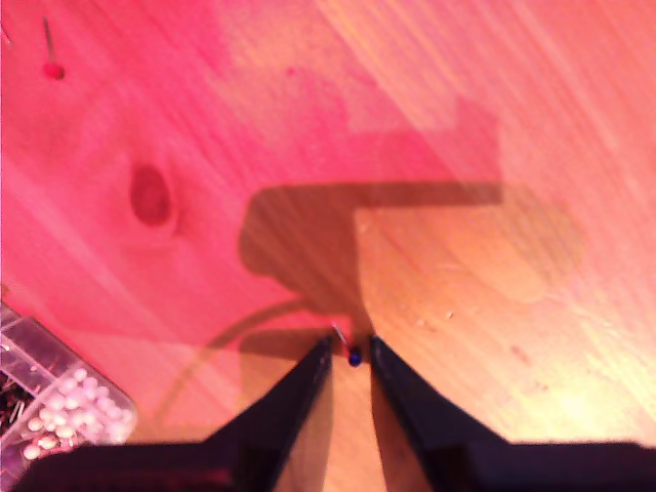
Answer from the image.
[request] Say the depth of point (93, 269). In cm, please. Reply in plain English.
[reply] In this image, the depth of point (93, 269) is roughly 12.9 cm.
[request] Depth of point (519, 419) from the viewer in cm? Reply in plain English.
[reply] The picture puts point (519, 419) at a depth of 13.8 cm.
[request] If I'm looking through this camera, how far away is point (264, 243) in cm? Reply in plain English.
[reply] The camera sees point (264, 243) at a depth of 12.7 cm.
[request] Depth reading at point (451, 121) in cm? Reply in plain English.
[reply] By my estimate, point (451, 121) is 11.9 cm from the camera.
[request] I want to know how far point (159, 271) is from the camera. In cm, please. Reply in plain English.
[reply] Point (159, 271) has a depth from the camera of 12.9 cm.
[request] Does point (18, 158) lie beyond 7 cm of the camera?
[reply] yes
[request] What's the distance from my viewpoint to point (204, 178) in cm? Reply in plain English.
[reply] Point (204, 178) appears at a camera distance of 12.3 cm.
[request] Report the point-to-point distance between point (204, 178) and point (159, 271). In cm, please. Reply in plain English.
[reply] Between point (204, 178) and point (159, 271), the distance is 2.9 cm.
